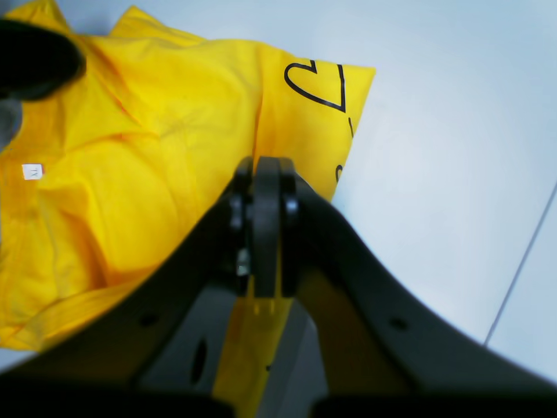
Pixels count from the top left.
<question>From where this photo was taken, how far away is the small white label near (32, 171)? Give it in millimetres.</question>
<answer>Approx. 208 millimetres</answer>
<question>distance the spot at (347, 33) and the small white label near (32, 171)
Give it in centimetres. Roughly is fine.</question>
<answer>Approx. 24 centimetres</answer>
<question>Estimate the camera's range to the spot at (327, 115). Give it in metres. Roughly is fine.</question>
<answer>Approx. 0.20 metres</answer>
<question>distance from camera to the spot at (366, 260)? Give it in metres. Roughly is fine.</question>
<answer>Approx. 0.07 metres</answer>
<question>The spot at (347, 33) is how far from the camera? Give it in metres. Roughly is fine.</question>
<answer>Approx. 0.23 metres</answer>
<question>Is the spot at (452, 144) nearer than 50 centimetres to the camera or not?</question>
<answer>Yes</answer>
